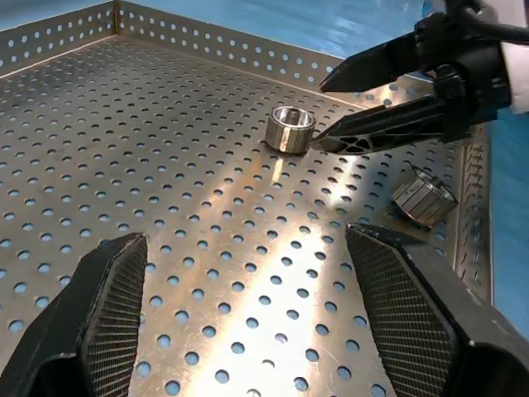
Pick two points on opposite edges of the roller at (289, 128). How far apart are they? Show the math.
Actual span ≈ 3.6 cm
Edges: (282, 152), (296, 108)
Apparent span = √((296 - 282)² + (152 - 108)²) = 46 px
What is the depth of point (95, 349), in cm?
6.7
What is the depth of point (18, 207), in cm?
23.1
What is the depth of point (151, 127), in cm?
30.9
